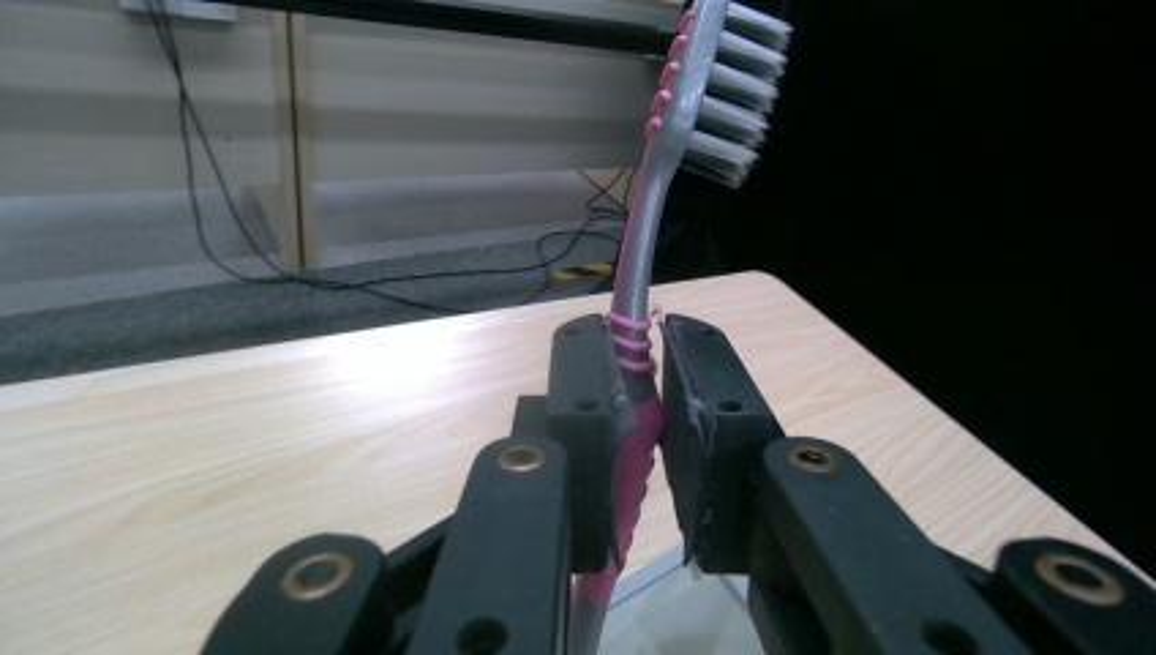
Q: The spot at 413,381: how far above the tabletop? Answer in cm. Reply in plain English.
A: It's 0.0 centimetres up.
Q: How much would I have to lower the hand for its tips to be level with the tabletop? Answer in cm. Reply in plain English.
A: I'd estimate 21.5 centimetres.
